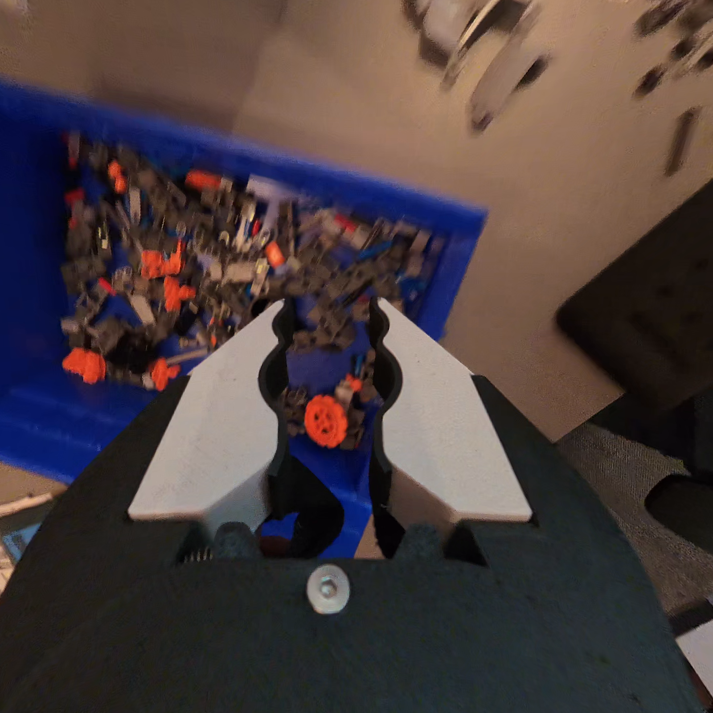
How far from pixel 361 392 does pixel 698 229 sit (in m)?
0.224

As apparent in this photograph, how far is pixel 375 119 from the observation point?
218 millimetres

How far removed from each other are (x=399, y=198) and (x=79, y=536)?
0.145 metres

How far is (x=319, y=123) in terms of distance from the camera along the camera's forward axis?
8.67 inches

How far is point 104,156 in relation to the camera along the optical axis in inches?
8.78

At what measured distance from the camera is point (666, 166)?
21.8cm

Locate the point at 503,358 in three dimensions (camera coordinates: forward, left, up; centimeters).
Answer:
(27.0, -10.6, -0.1)

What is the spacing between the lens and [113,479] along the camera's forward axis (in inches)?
2.59

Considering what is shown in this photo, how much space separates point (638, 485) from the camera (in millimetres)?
1213

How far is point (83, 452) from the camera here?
22.8cm

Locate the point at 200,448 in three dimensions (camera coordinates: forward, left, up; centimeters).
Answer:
(7.3, 3.2, -1.9)

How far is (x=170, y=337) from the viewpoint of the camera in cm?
28.1

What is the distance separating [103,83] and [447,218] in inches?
9.70

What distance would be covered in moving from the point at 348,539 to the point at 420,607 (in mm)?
214

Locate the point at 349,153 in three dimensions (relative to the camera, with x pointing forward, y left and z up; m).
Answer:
(0.226, 0.005, 0.132)

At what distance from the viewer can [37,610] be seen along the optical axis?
0.161ft

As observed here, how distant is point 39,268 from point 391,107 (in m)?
0.267

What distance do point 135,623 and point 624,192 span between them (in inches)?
11.53
